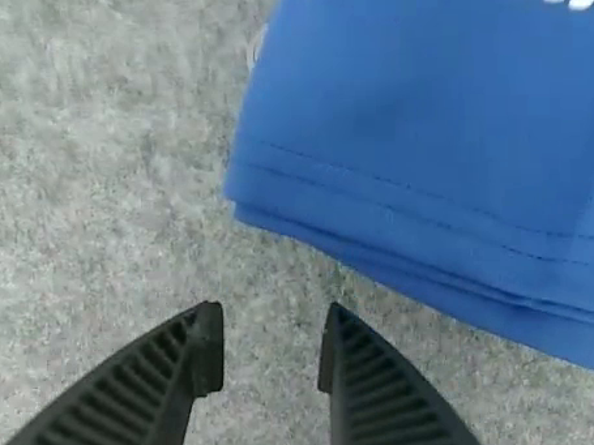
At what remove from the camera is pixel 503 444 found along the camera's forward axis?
0.718ft

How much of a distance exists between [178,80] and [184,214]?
48 millimetres

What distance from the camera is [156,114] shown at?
206mm

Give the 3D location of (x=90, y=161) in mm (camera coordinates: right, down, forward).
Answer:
(-73, -22, 206)

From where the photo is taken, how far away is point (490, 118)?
0.154m

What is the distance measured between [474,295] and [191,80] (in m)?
0.119

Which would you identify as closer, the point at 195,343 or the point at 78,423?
the point at 78,423

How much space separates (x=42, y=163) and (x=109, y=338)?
2.63 inches

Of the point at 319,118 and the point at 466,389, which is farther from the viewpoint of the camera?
the point at 466,389

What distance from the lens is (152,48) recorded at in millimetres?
205

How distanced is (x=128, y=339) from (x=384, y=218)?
110 millimetres

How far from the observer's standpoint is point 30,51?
0.665 ft

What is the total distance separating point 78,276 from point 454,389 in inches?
5.58

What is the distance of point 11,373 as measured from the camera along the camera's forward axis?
20.8 centimetres

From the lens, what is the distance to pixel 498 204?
152 mm

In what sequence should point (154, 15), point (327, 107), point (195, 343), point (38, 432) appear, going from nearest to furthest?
point (38, 432), point (195, 343), point (327, 107), point (154, 15)

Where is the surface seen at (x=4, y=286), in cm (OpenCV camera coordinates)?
(-10.5, 2.3, 20.6)

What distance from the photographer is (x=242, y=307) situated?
211 millimetres

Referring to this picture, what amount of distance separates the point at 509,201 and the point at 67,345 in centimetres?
15.6

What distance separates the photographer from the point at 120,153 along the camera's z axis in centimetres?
20.6

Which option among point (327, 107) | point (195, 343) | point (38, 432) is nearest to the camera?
point (38, 432)

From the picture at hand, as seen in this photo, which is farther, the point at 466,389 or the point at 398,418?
the point at 466,389

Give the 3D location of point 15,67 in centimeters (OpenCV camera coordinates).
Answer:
(-9.9, -5.5, 20.3)
